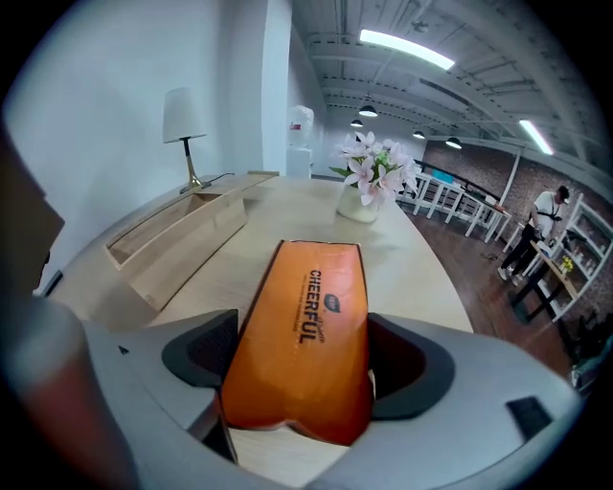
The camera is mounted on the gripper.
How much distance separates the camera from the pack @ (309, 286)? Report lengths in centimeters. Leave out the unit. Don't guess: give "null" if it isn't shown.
10.3
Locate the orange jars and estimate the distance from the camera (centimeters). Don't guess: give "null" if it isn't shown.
null
